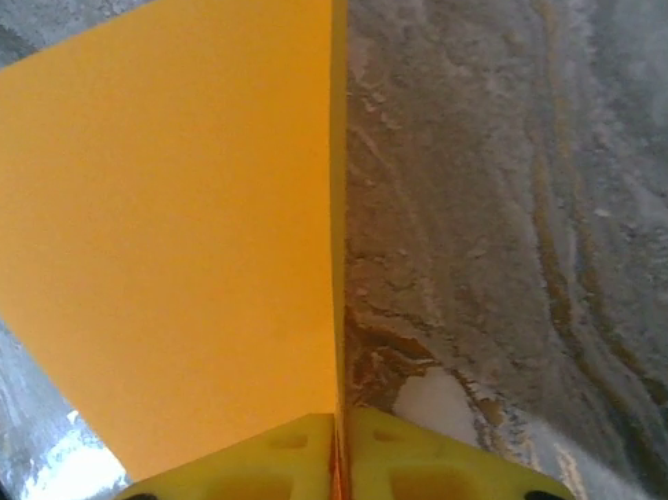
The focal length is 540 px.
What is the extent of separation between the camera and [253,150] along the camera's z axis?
0.091 metres

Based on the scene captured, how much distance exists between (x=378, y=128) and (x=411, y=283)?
0.032 meters

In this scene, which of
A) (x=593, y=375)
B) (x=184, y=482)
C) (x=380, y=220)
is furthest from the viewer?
(x=380, y=220)

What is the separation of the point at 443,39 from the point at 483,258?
40 mm

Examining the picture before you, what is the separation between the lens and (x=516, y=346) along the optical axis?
98 mm

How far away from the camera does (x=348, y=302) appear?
0.406 ft

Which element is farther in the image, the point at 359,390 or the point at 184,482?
the point at 359,390

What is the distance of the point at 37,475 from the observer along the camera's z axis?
334mm

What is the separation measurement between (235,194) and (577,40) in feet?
0.197

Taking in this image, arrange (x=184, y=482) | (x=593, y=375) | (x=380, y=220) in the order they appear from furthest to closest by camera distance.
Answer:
(x=380, y=220)
(x=593, y=375)
(x=184, y=482)

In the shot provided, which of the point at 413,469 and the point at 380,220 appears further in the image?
the point at 380,220

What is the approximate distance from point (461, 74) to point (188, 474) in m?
0.076

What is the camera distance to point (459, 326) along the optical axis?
0.105 m

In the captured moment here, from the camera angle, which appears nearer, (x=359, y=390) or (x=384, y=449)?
(x=384, y=449)

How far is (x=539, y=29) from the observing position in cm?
8.3

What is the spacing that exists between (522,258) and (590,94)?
2.9 cm

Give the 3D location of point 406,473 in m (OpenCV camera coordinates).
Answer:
(0.010, 0.030, 0.072)

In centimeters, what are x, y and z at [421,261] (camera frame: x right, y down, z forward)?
(1.7, 0.2, 10.8)

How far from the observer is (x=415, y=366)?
114 millimetres

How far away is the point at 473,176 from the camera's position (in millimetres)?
96

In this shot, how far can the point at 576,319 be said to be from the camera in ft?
0.293

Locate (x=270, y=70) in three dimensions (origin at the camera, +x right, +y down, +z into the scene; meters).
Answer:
(-0.010, -0.029, 0.087)
